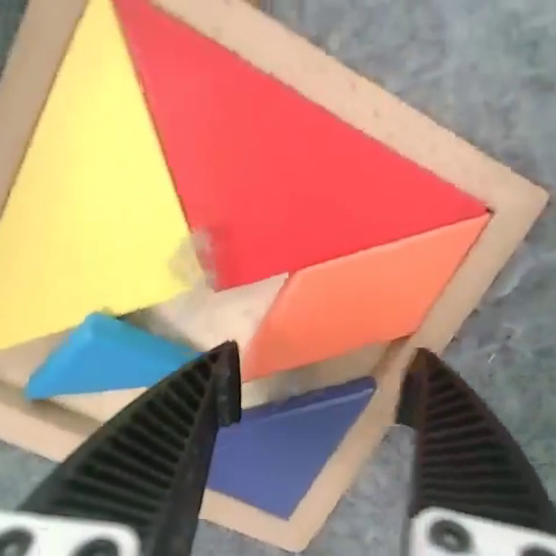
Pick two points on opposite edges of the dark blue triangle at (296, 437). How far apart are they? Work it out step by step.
Actual size ~ 2.7 cm
Edge pixels: (252, 407), (328, 459)
Apparent size = sqrt((328 - 252)**2 + (459 - 407)**2) = 92 px
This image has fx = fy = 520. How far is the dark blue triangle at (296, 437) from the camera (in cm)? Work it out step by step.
Depth = focal length * actual size / apparent size = 520 * 2.7 / 92 = 15.3 cm
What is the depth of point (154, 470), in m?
0.089
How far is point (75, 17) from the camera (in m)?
0.117
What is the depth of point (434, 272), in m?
0.140
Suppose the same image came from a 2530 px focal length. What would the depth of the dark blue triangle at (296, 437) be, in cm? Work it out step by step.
Depth = focal length * actual size / apparent size = 2530 * 2.7 / 92 = 74.2 cm
